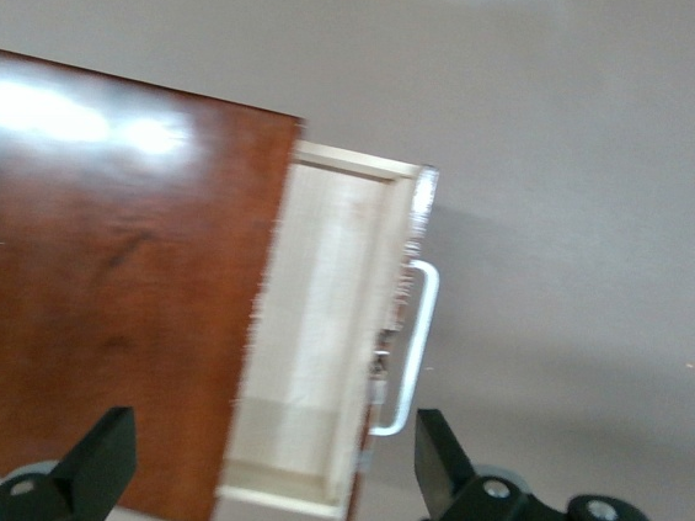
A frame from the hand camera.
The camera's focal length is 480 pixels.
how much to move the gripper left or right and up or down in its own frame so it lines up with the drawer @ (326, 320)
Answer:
Right: 3.0 cm, down: 3.0 cm
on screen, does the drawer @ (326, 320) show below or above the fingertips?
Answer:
Above
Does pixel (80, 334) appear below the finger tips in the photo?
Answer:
No
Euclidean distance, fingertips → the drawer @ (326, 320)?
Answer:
Approx. 30.0 cm
